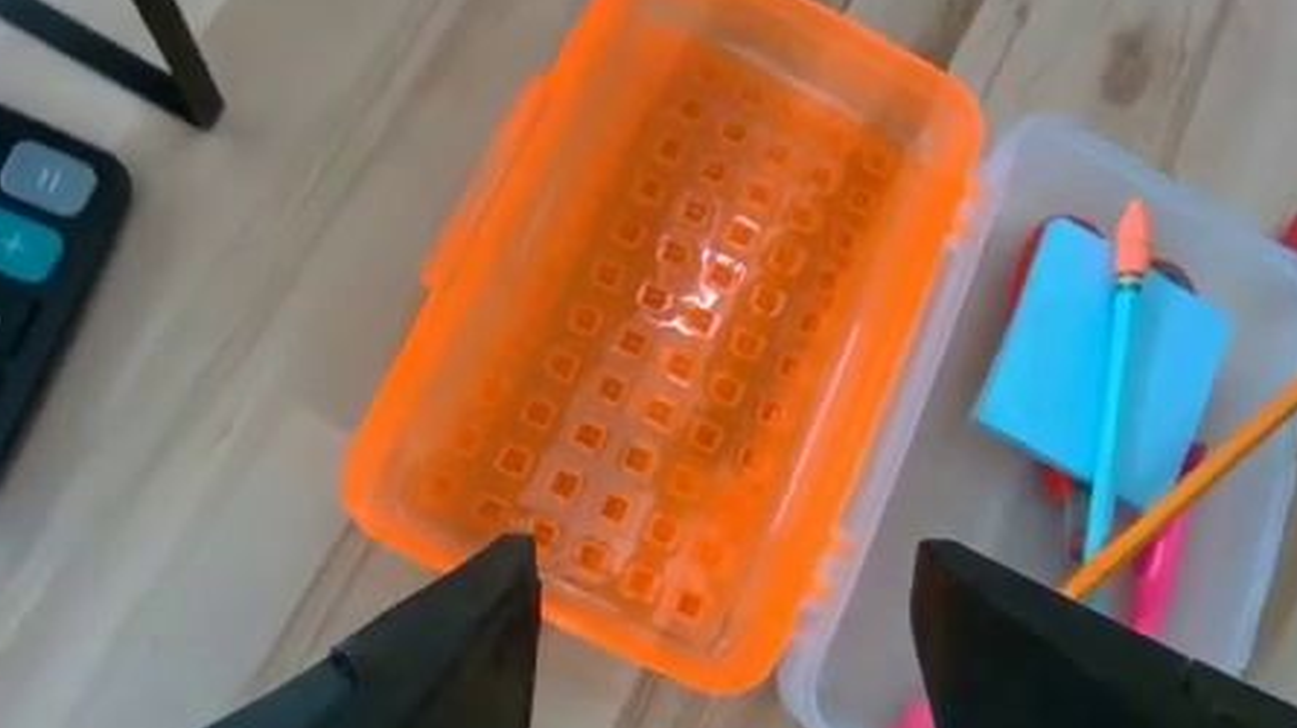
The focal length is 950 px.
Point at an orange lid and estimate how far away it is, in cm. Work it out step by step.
Location: (636, 388)
Edges: (463, 207), (886, 403)
Span in the image = √((886 - 463)² + (403 - 207)²) = 466 px
True span ≈ 14.4 cm
Distance = focal length · true span / span in the image = 950 · 14.4 / 466 = 29.4 cm
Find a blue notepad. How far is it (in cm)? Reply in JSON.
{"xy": [1039, 403], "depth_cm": 31.0}
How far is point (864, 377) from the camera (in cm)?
30.7
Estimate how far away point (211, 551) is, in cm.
27.8
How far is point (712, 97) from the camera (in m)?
0.332
